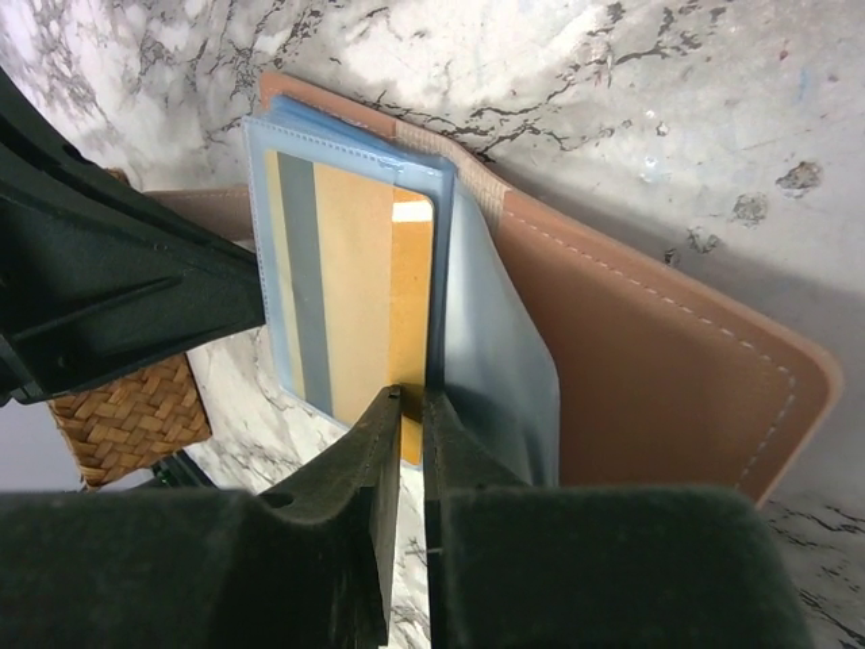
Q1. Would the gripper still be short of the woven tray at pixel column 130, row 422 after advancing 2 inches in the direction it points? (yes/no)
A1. Yes.

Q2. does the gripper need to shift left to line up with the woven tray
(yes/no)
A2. Yes.

